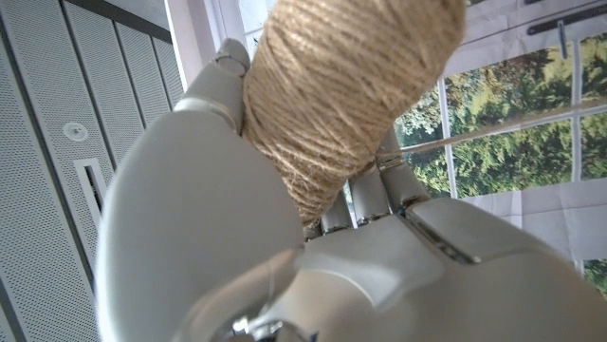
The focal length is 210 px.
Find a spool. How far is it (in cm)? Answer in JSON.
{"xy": [342, 95], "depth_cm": 6.8}
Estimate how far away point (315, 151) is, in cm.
7.7
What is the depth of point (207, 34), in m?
0.564
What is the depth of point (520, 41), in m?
0.376
